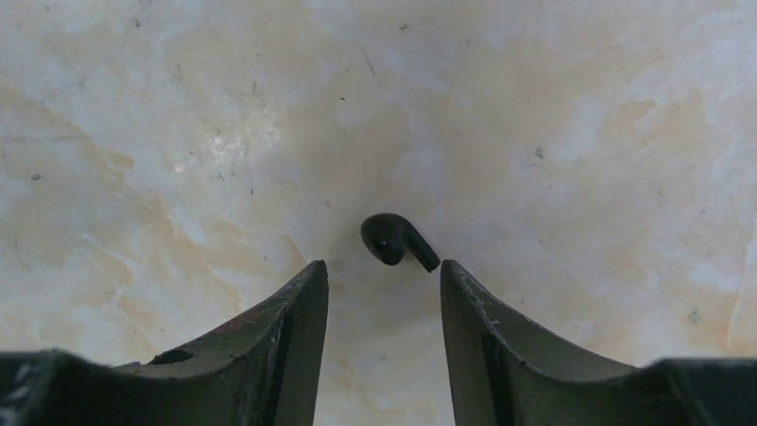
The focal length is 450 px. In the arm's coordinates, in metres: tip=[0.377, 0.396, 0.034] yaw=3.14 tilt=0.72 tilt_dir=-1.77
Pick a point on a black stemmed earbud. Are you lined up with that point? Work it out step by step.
Black stemmed earbud: pixel (400, 240)
Going straight down, the gripper lands at: (380, 265)
Gap right in the picture ≈ 0.006 m
Gap up in the picture ≈ 0.010 m
Picture right, in the arm's axes = (cos(yaw), sin(yaw)) = (cos(3.14), sin(3.14)) = (-1.000, 0.002)
Picture up, in the arm's axes = (-sin(yaw), cos(yaw)) = (-0.002, -1.000)
Move = gap right * picture right + gap up * picture up = 0.006 * (-1.000, 0.002) + 0.010 * (-0.002, -1.000) = (-0.006, -0.010) m
New position = tip + move = (0.377, 0.396) + (-0.006, -0.010) = (0.371, 0.386) m
Distance to move = sqrt((-0.006)^2 + (-0.010)^2) = 0.012 m
Lined up (within 0.02 m)? 0.012 < 0.02, so yes
